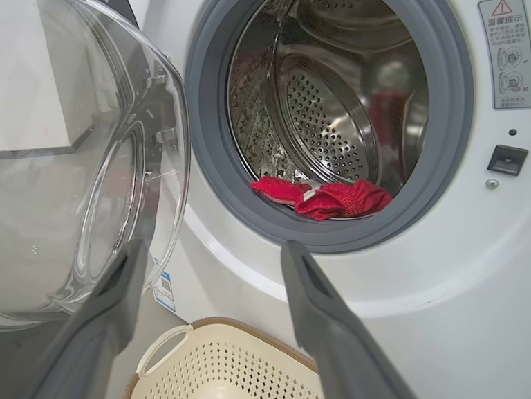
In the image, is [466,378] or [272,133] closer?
[466,378]

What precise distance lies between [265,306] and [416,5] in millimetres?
403

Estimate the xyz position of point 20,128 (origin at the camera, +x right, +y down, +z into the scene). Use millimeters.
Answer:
(-160, -47, 194)

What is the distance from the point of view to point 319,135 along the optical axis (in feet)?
2.409

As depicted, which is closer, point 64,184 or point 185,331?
point 64,184

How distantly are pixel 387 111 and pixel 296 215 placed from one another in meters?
0.306

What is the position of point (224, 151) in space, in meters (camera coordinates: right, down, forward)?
(-0.064, -0.073, 0.514)

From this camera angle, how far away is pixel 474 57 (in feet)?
0.941

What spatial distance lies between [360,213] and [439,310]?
0.156 metres

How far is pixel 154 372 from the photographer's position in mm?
468

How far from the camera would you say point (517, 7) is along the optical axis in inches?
10.24

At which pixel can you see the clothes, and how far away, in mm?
(328, 199), 496 mm

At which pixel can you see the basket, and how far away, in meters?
(231, 375), 0.576 meters

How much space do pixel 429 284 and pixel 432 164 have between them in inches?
5.04

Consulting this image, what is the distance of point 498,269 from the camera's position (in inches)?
12.72

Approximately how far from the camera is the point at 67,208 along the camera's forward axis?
229 millimetres

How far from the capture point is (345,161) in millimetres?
745

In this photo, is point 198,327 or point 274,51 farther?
point 274,51

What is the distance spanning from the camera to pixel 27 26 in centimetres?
19.9
